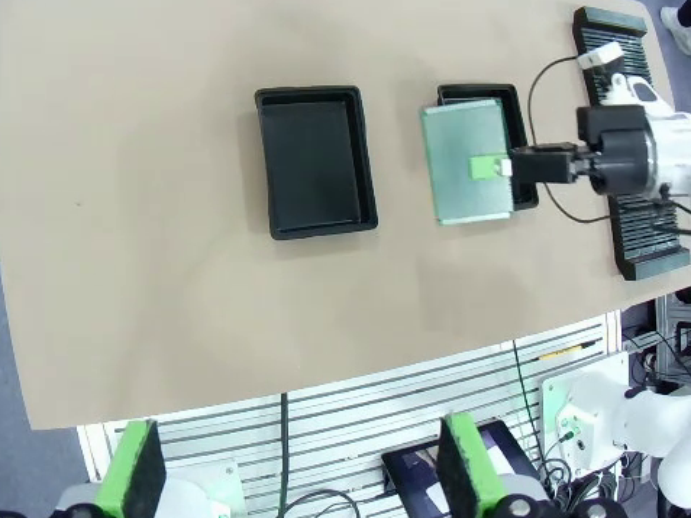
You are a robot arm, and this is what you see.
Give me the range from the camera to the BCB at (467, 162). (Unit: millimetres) 505
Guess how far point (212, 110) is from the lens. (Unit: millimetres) 629
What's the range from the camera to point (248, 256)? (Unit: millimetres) 643
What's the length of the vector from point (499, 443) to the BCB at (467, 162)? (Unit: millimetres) 576
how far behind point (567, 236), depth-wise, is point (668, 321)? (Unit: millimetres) 1069
